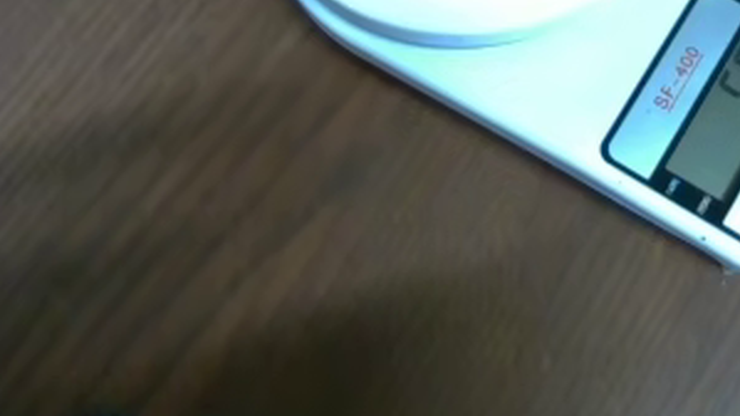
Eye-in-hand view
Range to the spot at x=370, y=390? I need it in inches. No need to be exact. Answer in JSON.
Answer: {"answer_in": 10}
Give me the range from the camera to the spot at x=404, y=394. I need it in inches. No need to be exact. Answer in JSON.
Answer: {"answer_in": 10}
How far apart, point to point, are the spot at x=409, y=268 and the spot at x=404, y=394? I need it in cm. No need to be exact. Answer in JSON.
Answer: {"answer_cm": 4}
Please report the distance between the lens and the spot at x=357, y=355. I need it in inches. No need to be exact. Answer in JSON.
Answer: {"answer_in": 10}
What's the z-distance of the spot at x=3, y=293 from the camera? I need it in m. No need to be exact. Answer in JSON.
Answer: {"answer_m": 0.29}
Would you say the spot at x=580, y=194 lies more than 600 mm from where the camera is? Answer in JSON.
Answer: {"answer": false}
